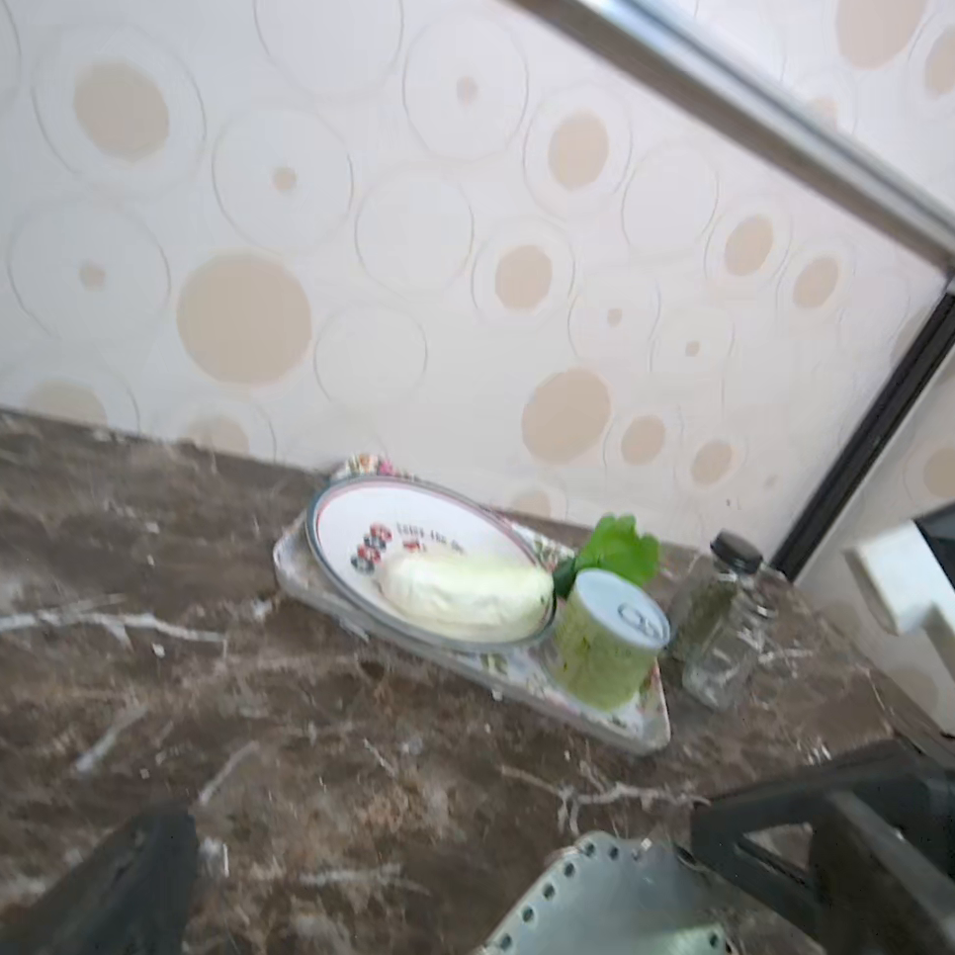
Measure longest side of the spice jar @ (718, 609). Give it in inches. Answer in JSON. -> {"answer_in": 4.9}
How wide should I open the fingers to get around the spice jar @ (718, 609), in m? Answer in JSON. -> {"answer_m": 0.083}
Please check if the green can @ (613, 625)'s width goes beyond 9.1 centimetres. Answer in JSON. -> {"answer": false}
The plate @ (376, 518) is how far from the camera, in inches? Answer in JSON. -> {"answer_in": 21.2}
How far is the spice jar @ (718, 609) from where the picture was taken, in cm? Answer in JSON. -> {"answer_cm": 53.9}
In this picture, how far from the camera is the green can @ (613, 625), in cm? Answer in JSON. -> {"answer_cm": 44.9}
